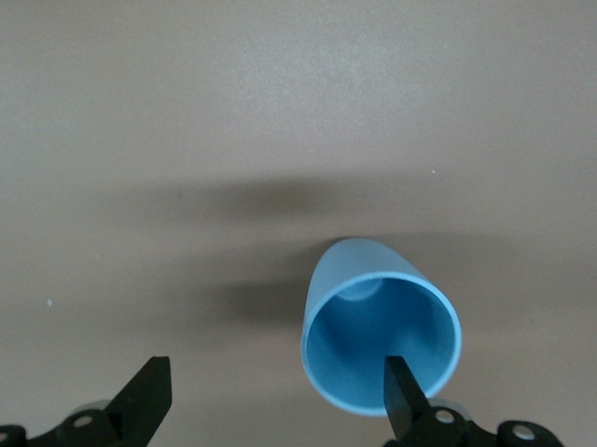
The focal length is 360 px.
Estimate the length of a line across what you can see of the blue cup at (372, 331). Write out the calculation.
True span ≈ 8.2 cm
Endpoints: (318, 391), (423, 276)
Span in pixels = √((423 - 318)² + (391 - 276)²) = 156 px
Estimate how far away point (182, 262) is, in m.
0.279
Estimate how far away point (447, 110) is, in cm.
24.8
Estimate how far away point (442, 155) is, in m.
0.256
